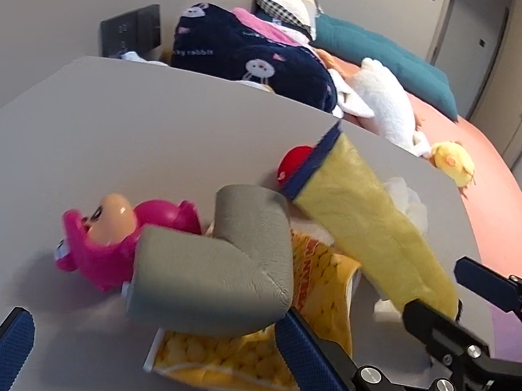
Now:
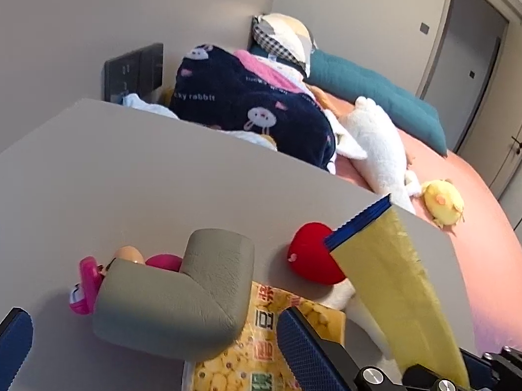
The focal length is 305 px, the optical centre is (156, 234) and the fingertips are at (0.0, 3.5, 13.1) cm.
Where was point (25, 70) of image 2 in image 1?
[23, 30]
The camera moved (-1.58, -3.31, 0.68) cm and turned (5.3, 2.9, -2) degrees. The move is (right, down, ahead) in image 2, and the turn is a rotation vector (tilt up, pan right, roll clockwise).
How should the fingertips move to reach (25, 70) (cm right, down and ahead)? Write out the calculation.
In image 1: (23, 30)
Lens distortion: too large to triangulate
Depth: about 24.4 cm
Right of the camera: about -12.7 cm
Down from the camera: about -15.9 cm
Offset = (right, down, depth) - fingertips = (-12.7, -15.9, 24.4) - (0.0, 3.5, 13.1) = (-12.7, -19.4, 11.3) cm
Between the fingers? no
